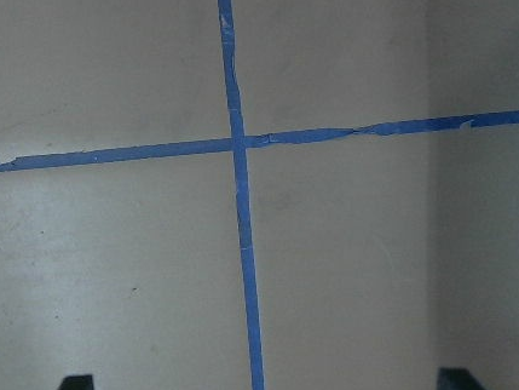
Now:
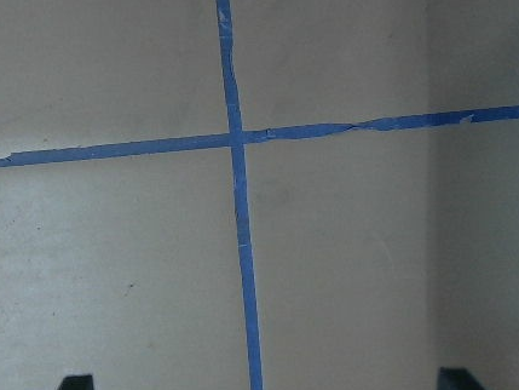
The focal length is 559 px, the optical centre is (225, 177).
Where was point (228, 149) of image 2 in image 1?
[230, 153]
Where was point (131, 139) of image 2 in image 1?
[134, 144]
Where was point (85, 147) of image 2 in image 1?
[88, 151]
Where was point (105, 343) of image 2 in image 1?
[108, 346]
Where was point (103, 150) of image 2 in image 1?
[106, 155]
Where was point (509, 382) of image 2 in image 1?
[510, 385]
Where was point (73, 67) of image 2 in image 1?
[77, 72]
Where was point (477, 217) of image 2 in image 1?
[477, 221]
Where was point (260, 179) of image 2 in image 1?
[262, 184]
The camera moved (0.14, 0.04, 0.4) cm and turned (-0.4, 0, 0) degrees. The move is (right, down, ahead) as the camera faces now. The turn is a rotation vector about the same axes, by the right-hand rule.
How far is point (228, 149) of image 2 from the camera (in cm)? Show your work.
In image 1: (230, 153)
Lens distortion: small
With the camera's turn undone = (230, 153) rotated by (0.4, 0, 0) degrees = (230, 149)
Parallax in x = 230 - 228 = 2 px, too small to triangulate
Estimated depth: about 43.4 cm
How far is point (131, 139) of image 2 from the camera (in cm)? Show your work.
In image 1: (134, 144)
Lens distortion: small
With the camera's turn undone = (134, 144) rotated by (0.4, 0, 0) degrees = (134, 140)
Parallax in x = 134 - 131 = 3 px, too small to triangulate
Estimated depth: about 43.2 cm
